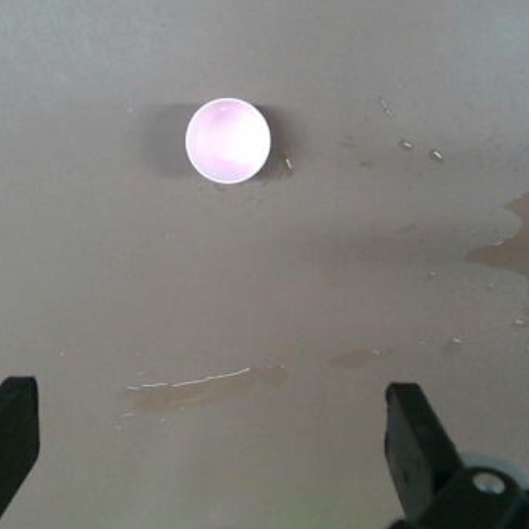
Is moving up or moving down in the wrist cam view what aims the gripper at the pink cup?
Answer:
Up
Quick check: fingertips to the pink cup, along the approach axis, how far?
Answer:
Approx. 43.2 centimeters
